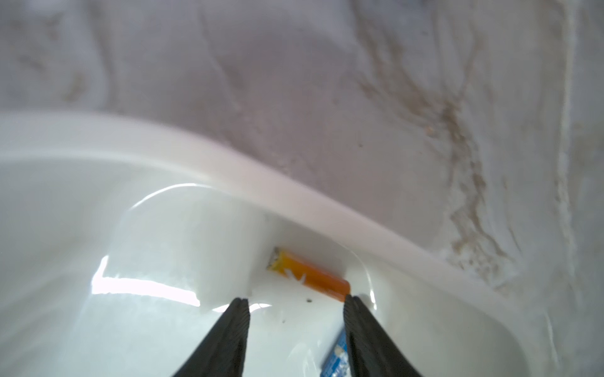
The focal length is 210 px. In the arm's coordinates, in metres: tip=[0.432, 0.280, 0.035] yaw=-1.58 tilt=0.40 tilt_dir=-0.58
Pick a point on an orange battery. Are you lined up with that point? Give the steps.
Orange battery: pixel (309, 276)
Where the gripper would land: (293, 290)
Error right in the image ≈ 0.007 m
Error up in the image ≈ 0.009 m
Image right, in the arm's axes = (cos(yaw), sin(yaw)) = (cos(-1.58), sin(-1.58)) = (-0.009, -1.000)
Image up, in the arm's axes = (-sin(yaw), cos(yaw)) = (1.000, -0.009)
Move = error right × image right + error up × image up = 0.007 × (-0.009, -1.000) + 0.009 × (1.000, -0.009) = (0.009, -0.007) m
Target = tip + move = (0.432, 0.280) + (0.009, -0.007) = (0.441, 0.273) m
Length of the move = √(0.009² + (-0.007)²) = 0.011 m
Lined up (within 0.02 m)? 0.011 < 0.02, so yes
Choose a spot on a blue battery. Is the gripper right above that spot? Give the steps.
Blue battery: pixel (334, 356)
Where the gripper would land: (293, 290)
Error right in the image ≈ 0.023 m
Error up in the image ≈ -0.039 m
Image right, in the arm's axes = (cos(yaw), sin(yaw)) = (cos(-1.58), sin(-1.58)) = (-0.009, -1.000)
Image up, in the arm's axes = (-sin(yaw), cos(yaw)) = (1.000, -0.009)
Move = error right × image right + error up × image up = 0.023 × (-0.009, -1.000) + (-0.039) × (1.000, -0.009) = (-0.039, -0.023) m
Target = tip + move = (0.432, 0.280) + (-0.039, -0.023) = (0.393, 0.257) m
Length of the move = √((-0.039)² + (-0.023)²) = 0.045 m
Lined up (within 0.02 m)? 0.045 ≥ 0.02, so no
